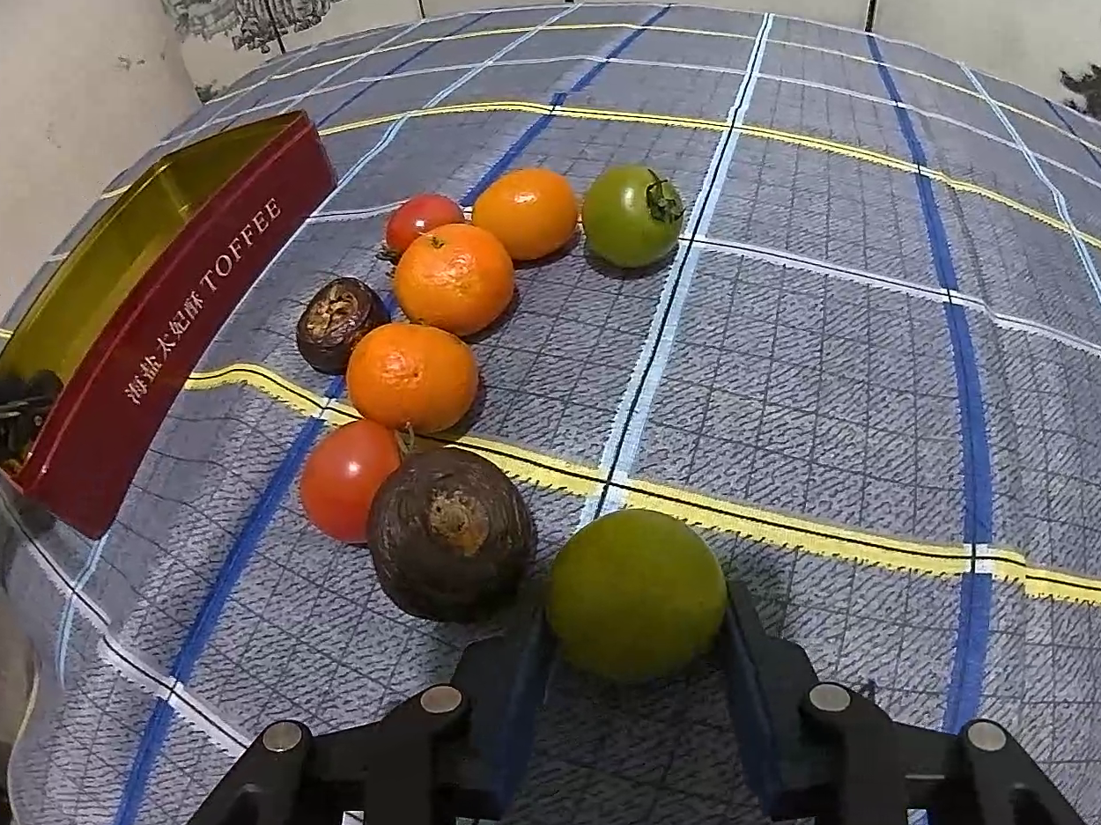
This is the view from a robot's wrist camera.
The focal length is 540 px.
Please work out how wide the green fruit at (637, 596) is. Answer: approximately 0.034 m
